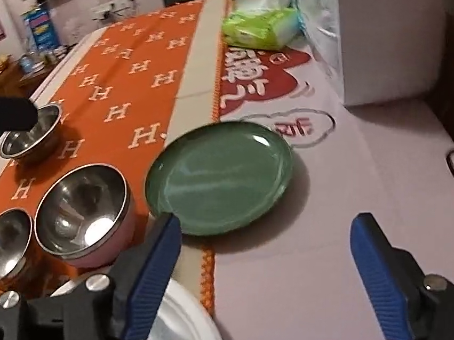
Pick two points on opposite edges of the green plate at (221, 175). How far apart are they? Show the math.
Actual size ≈ 17.5 cm
Opposite edges: (147, 201), (292, 153)
Size in pixels = sqrt((292 - 147)^2 + (201 - 153)^2) = 153 px
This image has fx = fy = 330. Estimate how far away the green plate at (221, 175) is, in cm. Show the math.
Depth = focal length * actual size / size in pixels = 330 * 17.5 / 153 = 37.7 cm
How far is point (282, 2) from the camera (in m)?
0.592
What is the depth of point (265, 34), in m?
0.593
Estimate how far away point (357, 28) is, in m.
0.345
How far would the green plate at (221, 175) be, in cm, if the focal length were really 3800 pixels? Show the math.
Depth = focal length * actual size / size in pixels = 3800 * 17.5 / 153 = 434.6 cm
